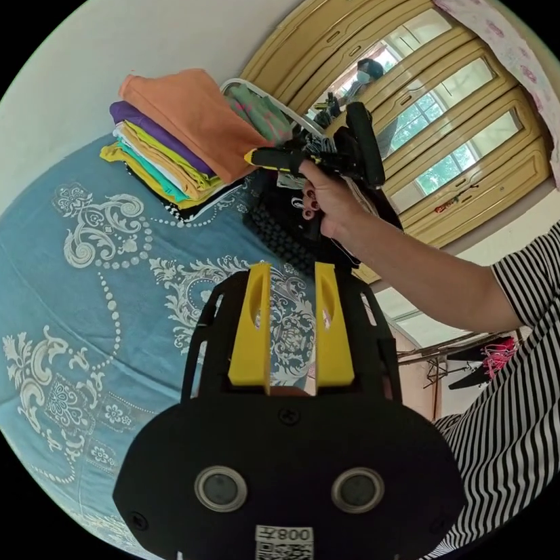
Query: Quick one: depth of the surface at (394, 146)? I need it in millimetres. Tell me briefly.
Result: Relative to the camera, the surface at (394, 146) sits at a depth of 1007 mm.
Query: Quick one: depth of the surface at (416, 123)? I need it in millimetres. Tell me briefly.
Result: Relative to the camera, the surface at (416, 123) sits at a depth of 810 mm.
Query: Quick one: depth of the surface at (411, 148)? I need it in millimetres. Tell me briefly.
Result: Relative to the camera, the surface at (411, 148) sits at a depth of 921 mm.
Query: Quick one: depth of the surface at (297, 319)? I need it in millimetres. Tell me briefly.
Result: Relative to the camera, the surface at (297, 319) sits at a depth of 634 mm.
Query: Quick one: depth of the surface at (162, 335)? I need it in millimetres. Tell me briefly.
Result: Relative to the camera, the surface at (162, 335) sits at a depth of 398 mm.
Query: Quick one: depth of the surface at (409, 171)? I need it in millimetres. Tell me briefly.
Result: Relative to the camera, the surface at (409, 171) sits at a depth of 1031 mm.
